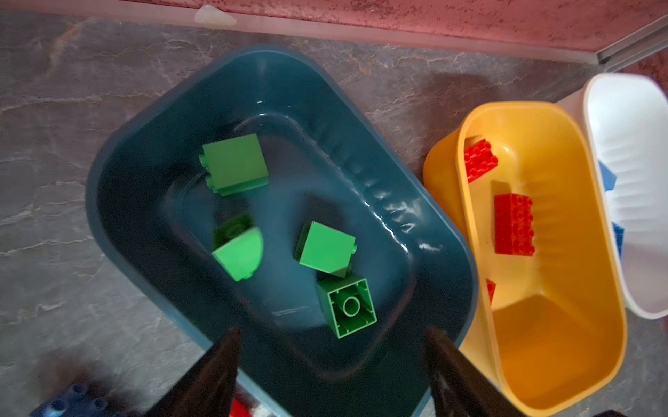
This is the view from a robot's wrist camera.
The orange-yellow plastic tub @ <564, 343> lands on which side, right or left, if the image is flipped top-to-bottom?
Options: left | right
=> right
Suppose the orange-yellow plastic tub @ <564, 343> moved straight down the image without any sideways drift. Would it end up in the right half of the frame?
Options: yes | no
=> yes
